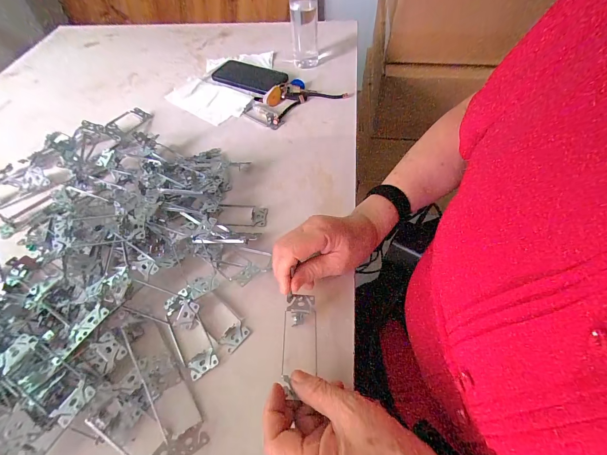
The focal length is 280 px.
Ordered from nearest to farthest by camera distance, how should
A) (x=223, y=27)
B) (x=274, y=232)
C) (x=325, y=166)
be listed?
(x=274, y=232)
(x=325, y=166)
(x=223, y=27)

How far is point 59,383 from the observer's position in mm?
279

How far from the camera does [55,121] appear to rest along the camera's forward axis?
0.579 metres

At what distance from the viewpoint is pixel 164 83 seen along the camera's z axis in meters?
0.615

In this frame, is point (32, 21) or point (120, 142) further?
point (32, 21)

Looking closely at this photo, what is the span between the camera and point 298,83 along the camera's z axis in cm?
56.2

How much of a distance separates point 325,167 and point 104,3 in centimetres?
145.3

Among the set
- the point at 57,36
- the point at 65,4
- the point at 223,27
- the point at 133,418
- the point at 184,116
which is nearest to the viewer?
the point at 133,418

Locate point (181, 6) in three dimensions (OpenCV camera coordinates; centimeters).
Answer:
(-61.8, -112.4, 140.2)

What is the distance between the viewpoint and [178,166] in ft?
1.421

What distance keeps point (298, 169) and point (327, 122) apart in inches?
4.94

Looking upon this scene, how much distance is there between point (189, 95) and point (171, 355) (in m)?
0.517

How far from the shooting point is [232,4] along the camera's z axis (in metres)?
1.335

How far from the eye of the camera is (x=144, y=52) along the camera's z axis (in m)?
0.697

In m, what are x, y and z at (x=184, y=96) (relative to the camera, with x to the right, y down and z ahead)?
(-0.254, -0.281, 0.589)

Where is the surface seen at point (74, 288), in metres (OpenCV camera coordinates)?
(-0.275, 0.073, 0.331)

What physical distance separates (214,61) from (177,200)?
417mm

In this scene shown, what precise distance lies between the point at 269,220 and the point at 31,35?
1.700 meters

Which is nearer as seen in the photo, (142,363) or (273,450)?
(273,450)

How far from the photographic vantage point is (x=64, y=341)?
295mm

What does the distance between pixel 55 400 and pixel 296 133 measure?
47.8 centimetres

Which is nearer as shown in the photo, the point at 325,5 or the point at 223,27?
the point at 223,27

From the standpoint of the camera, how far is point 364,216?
0.338m
